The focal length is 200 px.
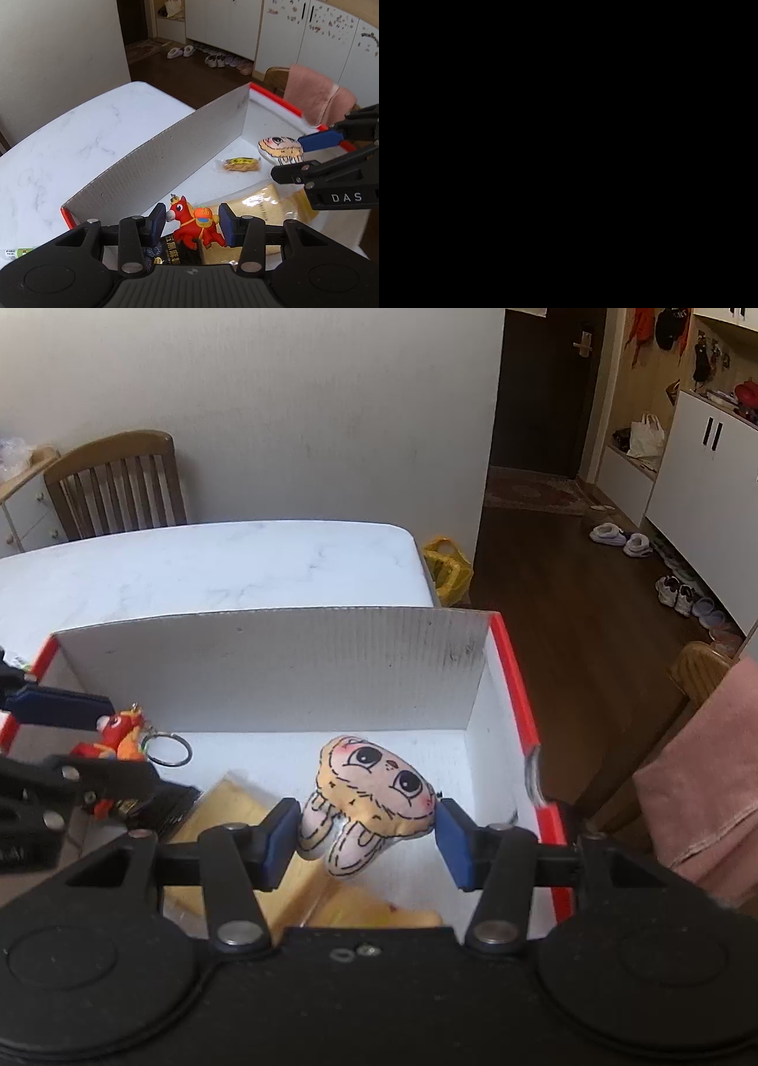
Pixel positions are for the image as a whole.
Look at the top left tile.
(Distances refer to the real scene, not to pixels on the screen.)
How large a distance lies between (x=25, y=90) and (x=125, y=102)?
0.827 meters

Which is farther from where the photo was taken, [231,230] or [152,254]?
[152,254]

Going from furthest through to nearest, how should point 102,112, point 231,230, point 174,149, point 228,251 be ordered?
point 102,112, point 174,149, point 228,251, point 231,230

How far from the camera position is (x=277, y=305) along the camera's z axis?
4.0 centimetres

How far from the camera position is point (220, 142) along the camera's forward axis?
0.304 metres

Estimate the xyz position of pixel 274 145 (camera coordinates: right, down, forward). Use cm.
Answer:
(8.5, -0.9, 19.0)

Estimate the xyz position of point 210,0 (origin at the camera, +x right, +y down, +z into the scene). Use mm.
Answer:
(213, -1588, 1654)

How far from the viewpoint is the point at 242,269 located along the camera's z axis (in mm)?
59

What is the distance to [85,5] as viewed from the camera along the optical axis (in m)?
0.738

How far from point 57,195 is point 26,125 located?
0.939 metres

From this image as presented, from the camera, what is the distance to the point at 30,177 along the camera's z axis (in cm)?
30.2

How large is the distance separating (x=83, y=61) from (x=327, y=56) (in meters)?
1.716

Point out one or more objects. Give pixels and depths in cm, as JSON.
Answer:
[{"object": "wrapped yellow cake", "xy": [265, 209], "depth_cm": 20.4}, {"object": "red horse keychain", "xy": [194, 226], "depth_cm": 13.9}, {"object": "small snack bag", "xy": [241, 165], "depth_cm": 29.0}, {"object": "black snack packet", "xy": [178, 252], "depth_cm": 19.7}, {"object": "white marble table", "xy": [58, 146], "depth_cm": 34.8}]

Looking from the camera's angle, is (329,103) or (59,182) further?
(329,103)

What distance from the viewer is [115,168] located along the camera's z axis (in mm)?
182

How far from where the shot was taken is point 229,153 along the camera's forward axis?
32.3 centimetres

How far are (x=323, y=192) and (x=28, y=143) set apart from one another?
1.706 feet

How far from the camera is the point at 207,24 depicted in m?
1.904
